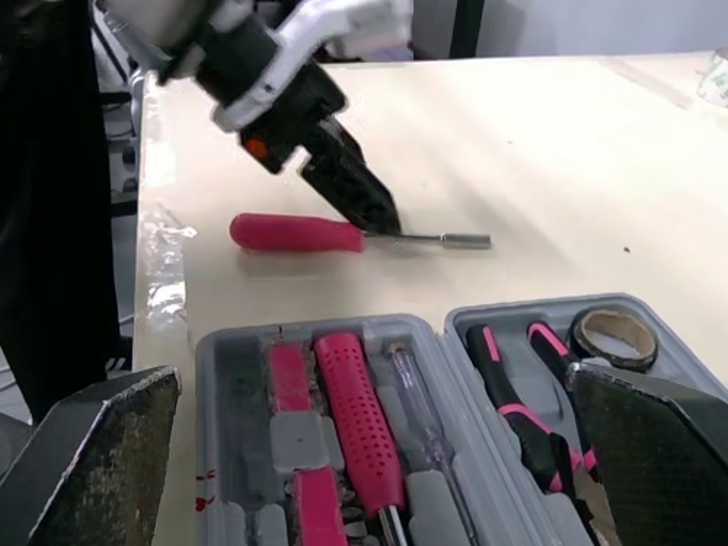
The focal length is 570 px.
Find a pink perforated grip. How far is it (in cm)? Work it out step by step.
Pixel: (373, 466)
Opposite edges: (337, 430), (383, 415)
Apparent span = sqrt((383 - 337)^2 + (430 - 415)^2) = 48 px
Physical span: about 2.1 cm
Depth = focal length * physical span / apparent span = 570 * 2.1 / 48 = 24.9 cm
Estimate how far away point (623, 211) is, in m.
0.439
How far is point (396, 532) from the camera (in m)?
0.210
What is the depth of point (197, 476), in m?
0.227
